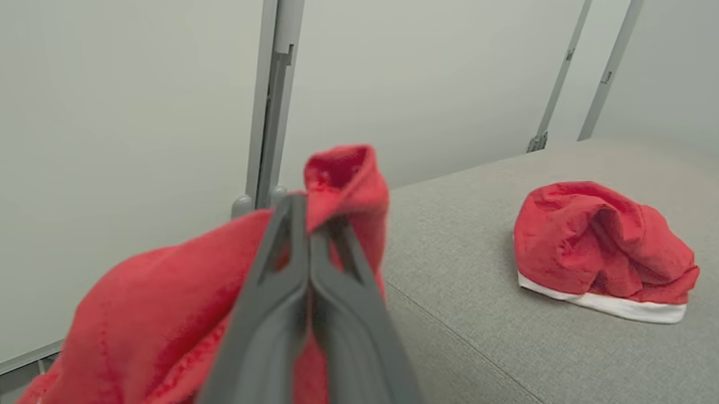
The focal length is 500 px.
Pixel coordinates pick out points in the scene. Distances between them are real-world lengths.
The spot at [37, 267] lies at a distance from the spot at [252, 84] of about 16 inches.
For the spot at [545, 164] versus the spot at [716, 2], the deeper object is the spot at [716, 2].
From the camera's viewpoint, the closer of the spot at [512, 301] and the spot at [503, 76] is the spot at [512, 301].
Compared with the spot at [37, 267], the spot at [252, 84] is farther from the lens by 5 inches.
From the spot at [512, 301] to the spot at [545, 164] it is 18 inches.
The distance between the lens and the spot at [689, 369] is 18 inches.
